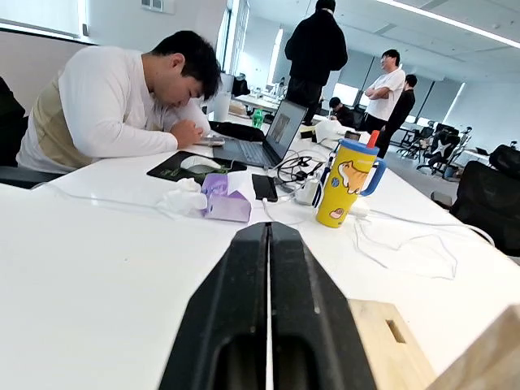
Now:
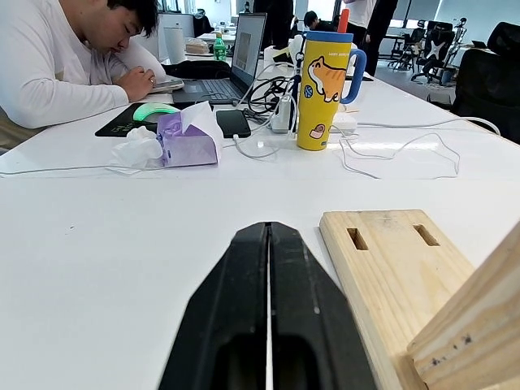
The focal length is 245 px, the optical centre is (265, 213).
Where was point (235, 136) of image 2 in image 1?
[264, 199]
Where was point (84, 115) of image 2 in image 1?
[138, 154]
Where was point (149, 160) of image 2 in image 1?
[192, 208]
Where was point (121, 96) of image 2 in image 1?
[173, 144]
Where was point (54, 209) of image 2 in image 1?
[110, 239]
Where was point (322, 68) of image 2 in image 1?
[350, 169]
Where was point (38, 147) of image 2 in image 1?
[98, 176]
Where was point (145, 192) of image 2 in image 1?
[187, 239]
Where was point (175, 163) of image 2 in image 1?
[214, 216]
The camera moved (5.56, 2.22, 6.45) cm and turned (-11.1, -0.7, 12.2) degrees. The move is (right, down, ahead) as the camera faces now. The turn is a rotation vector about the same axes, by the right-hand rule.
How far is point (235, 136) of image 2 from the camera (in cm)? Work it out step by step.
In image 1: (264, 199)
Lens distortion: small
With the camera's turn undone = (264, 199) rotated by (11.1, 0.7, -12.2) degrees = (259, 151)
Shift in x = 259 - 235 = 24 px
Pixels from centre = 259 - 265 = -6 px
Depth = (focal length · move right - pixels from centre · move ahead) / shift = (245 · 5.56 - (-6) · 6.45) / 24 = (1362.2 - (-38.7)) / 24 = 1400.9 / 24 = 58.4 cm
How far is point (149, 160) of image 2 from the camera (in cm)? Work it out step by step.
In image 1: (192, 208)
Lens distortion: small
With the camera's turn undone = (192, 208) rotated by (11.1, 0.7, -12.2) degrees = (190, 176)
Shift in x = 190 - 149 = 41 px
Pixels from centre = 190 - 265 = -75 px
Depth = (focal length · move right - pixels from centre · move ahead) / shift = (245 · 5.56 - (-75) · 6.45) / 41 = (1362.2 - (-483.75)) / 41 = 1845.95 / 41 = 45.0 cm
